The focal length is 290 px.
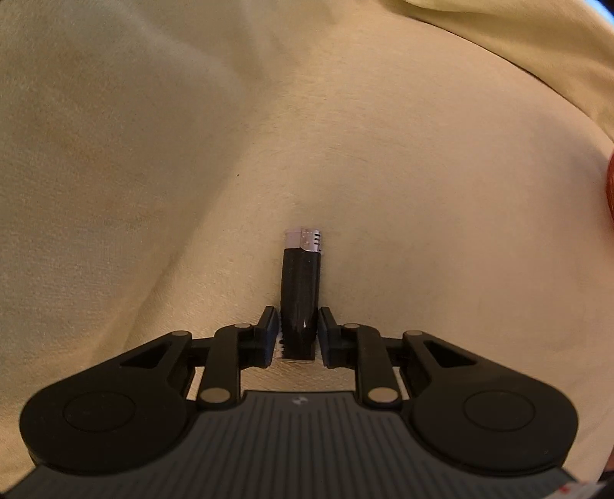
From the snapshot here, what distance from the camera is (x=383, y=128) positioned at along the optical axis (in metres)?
0.213

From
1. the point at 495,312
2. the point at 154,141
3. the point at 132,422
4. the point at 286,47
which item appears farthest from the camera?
the point at 286,47

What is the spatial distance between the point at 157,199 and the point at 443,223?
0.595ft

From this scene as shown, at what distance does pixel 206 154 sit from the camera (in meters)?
0.171

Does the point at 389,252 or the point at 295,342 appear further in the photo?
the point at 389,252

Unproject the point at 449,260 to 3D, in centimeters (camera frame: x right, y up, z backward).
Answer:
(9.6, -0.9, -17.6)

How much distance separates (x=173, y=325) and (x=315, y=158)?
0.495 ft

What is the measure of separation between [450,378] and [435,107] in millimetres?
237

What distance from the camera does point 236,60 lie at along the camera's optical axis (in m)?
0.160

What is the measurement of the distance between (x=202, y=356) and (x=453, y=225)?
0.576 ft

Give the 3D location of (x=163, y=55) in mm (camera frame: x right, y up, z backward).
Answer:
(-69, 94, -108)

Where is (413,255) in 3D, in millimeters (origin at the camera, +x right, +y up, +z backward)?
(70, -6, -178)

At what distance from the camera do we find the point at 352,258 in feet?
0.590

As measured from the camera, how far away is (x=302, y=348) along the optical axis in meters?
0.141

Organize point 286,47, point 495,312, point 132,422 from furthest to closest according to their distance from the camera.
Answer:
1. point 286,47
2. point 495,312
3. point 132,422

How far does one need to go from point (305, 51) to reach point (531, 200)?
0.244 metres

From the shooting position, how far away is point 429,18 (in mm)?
276

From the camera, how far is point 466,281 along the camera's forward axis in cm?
17.0

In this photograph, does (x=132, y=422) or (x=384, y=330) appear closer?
(x=132, y=422)

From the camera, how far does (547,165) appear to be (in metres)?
0.200

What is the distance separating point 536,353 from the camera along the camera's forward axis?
14.9 cm

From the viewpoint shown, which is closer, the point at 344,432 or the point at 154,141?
the point at 344,432
